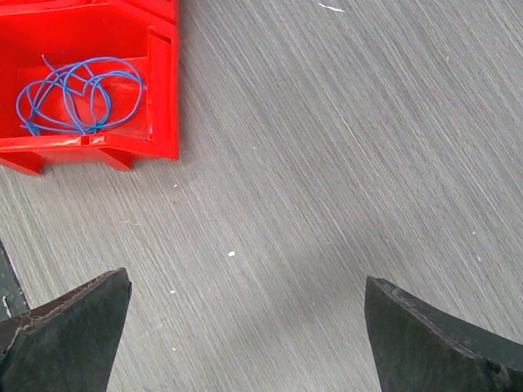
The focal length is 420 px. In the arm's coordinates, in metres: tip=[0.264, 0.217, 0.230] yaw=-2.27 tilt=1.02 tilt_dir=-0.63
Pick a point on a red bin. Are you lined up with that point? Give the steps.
Red bin: pixel (1, 31)
Where the gripper would land if it went straight down: (274, 289)
Offset right in the image ≈ -0.219 m
Offset up in the image ≈ 0.206 m
Image right, in the arm's axes = (cos(yaw), sin(yaw)) = (cos(-2.27), sin(-2.27)) = (-0.644, -0.765)
Image up, in the arm's axes = (-sin(yaw), cos(yaw)) = (0.765, -0.644)
Move = offset right · image right + offset up · image up = -0.219 · (-0.644, -0.765) + 0.206 · (0.765, -0.644) = (0.299, 0.035) m
Target = tip + move = (0.264, 0.217) + (0.299, 0.035) = (0.563, 0.252) m
Distance to move = √(0.299² + 0.035²) = 0.301 m
Lined up (within 0.02 m)? 0.301 ≥ 0.02, so no
